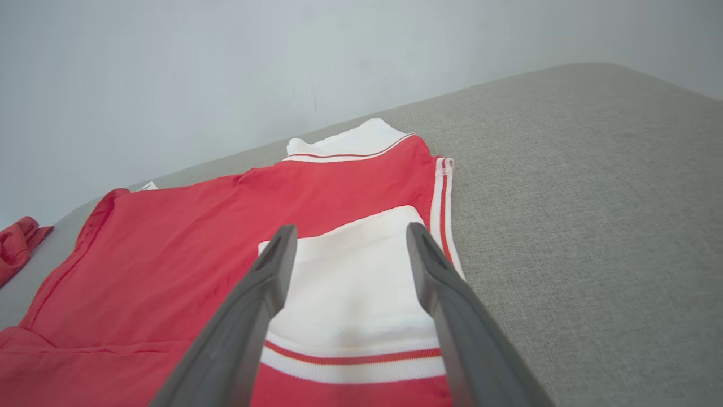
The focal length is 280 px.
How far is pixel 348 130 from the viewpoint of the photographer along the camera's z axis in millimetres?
365

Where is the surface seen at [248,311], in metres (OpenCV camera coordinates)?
(-0.031, 0.023, 0.074)

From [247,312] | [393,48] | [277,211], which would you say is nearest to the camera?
[247,312]

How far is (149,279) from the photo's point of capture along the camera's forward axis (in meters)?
0.242

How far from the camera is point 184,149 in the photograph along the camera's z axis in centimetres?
65.8

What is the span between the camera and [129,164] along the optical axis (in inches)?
26.80

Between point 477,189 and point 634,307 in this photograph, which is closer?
point 634,307

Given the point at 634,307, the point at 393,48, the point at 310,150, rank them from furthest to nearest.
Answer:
the point at 393,48
the point at 310,150
the point at 634,307

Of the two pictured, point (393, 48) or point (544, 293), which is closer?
point (544, 293)

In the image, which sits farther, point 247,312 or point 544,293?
point 544,293

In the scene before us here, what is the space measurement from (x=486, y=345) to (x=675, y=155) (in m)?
0.256

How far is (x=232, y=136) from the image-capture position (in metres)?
0.636

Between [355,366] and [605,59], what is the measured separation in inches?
28.02

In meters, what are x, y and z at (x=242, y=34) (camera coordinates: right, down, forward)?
(-0.225, -0.357, 0.511)

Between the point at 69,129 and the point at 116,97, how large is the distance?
17.4 cm

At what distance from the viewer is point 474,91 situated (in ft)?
1.271

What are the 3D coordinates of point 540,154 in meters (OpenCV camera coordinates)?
(0.149, -0.060, 0.231)

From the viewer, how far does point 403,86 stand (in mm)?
560

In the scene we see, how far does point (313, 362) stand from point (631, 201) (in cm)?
22.5

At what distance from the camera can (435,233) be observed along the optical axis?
7.45 inches

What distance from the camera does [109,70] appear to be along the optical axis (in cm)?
54.8

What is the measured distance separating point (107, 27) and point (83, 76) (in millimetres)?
130

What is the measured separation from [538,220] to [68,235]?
0.582 meters
